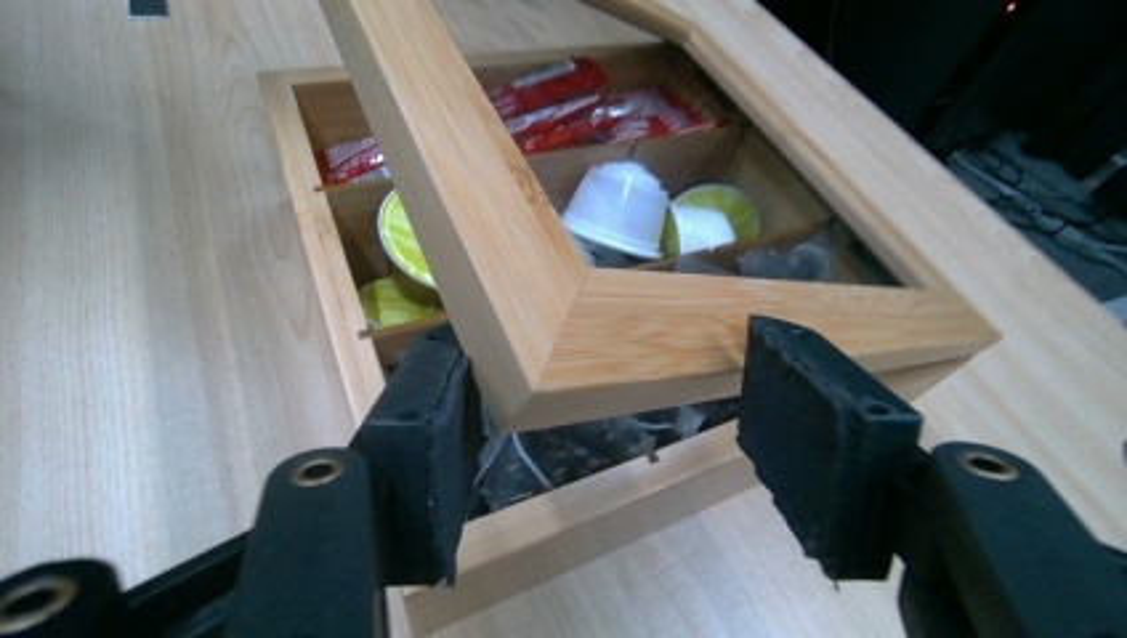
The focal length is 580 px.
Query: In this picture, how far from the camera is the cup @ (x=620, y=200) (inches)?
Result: The estimated depth of the cup @ (x=620, y=200) from the camera is 9.7 inches.
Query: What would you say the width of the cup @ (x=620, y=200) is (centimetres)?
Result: Measured across, the cup @ (x=620, y=200) comes to 4.1 centimetres.
